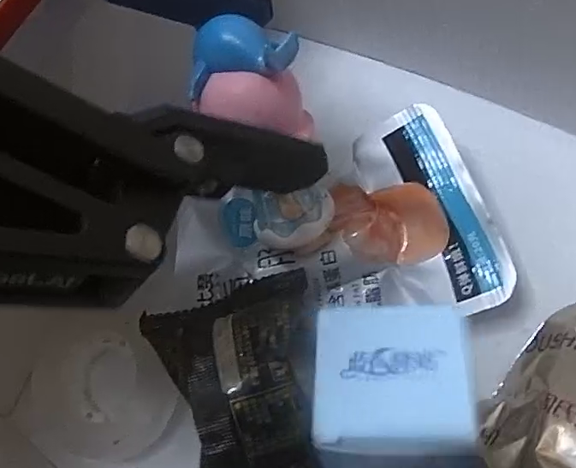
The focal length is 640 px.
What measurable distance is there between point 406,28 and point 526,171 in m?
0.063

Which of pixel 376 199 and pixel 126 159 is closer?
pixel 126 159

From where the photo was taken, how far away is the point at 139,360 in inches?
9.03

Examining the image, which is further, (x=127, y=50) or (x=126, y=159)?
(x=127, y=50)

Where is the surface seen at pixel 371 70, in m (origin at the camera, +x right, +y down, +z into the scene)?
(0.029, -0.061, 0.228)

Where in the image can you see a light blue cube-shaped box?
(390, 381)

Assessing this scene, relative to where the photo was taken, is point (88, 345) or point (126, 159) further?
point (88, 345)

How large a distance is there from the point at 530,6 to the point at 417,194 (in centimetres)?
6.7

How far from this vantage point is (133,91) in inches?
8.56

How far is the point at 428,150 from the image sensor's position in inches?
7.65

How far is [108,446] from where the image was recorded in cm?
22.7

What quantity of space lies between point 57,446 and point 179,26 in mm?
164

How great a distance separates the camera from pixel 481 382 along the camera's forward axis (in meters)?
0.185

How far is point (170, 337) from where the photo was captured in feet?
0.659

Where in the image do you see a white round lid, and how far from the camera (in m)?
(112,398), 0.230 m

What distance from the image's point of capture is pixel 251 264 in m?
0.206

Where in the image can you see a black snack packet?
(240, 398)

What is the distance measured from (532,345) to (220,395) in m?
0.095

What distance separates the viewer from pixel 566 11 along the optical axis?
0.156m

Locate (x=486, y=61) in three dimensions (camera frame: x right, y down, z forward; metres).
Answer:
(0.062, -0.058, 0.195)
